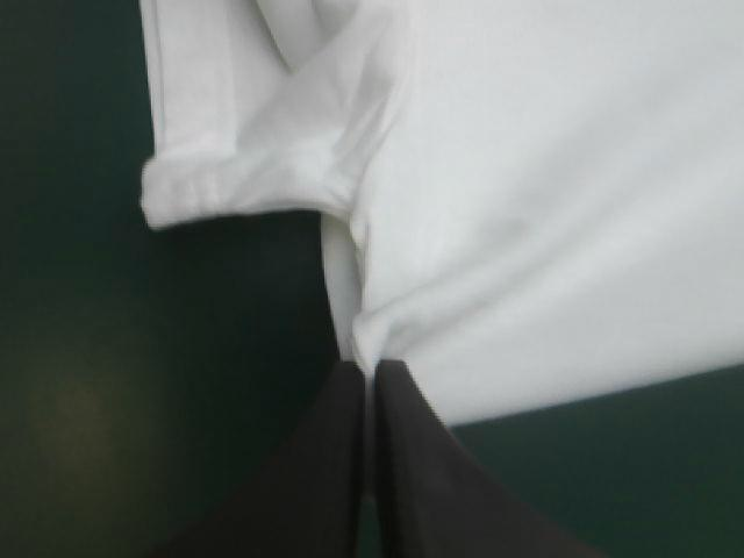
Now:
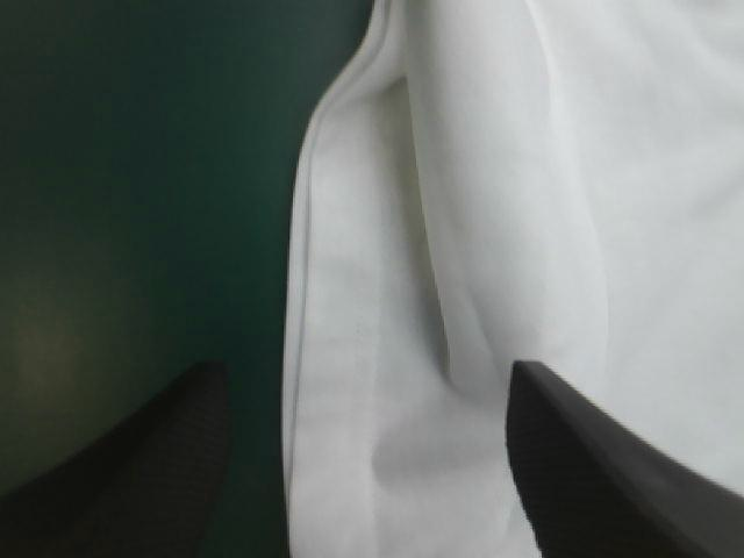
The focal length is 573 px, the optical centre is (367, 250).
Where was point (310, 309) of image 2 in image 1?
[177, 139]
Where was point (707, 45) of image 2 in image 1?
out of view
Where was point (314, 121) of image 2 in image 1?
out of view
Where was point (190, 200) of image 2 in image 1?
[54, 59]
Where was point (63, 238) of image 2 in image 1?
out of view
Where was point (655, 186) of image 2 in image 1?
out of view
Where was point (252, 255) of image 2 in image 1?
[118, 99]
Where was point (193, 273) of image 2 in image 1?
[66, 122]
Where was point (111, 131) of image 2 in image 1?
out of view
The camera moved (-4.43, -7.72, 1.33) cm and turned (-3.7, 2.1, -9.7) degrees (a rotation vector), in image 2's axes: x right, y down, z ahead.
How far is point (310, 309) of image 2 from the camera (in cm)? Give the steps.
In image 1: (177, 139)
Lens distortion: small
With the camera's turn undone = (177, 139) rotated by (3.7, -2.1, 9.7) degrees = (175, 65)
Disparity in y = 65 - 309 = -244 px
Pixels from centre = 65 - 250 = -185 px
Depth = (focal length * move down - pixels from centre * move ahead) / disparity = (573 * (-7.72) - (-185) * 1.33) / (-244) = (-4423.56 - (-246.05)) / (-244) = -4177.51 / (-244) = 17.1 cm
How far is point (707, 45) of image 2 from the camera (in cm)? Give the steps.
In image 1: out of view, so can't triangulate
Estimated depth ~ 19.1 cm
